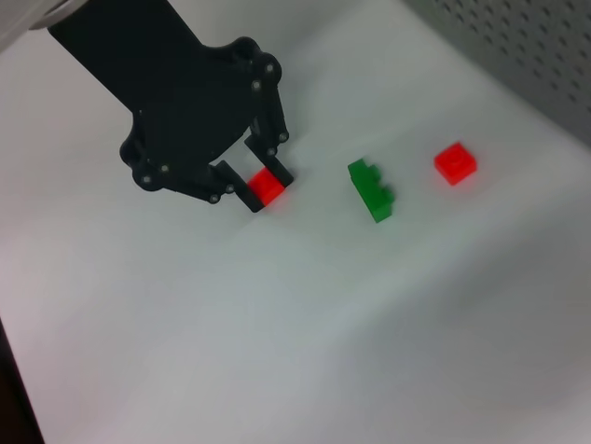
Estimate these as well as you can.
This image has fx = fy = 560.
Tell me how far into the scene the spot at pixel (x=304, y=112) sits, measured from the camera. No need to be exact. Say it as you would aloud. three hundred forty-six millimetres
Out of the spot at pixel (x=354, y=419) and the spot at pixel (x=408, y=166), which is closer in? the spot at pixel (x=354, y=419)
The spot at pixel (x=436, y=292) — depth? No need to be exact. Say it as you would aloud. two hundred eighty millimetres
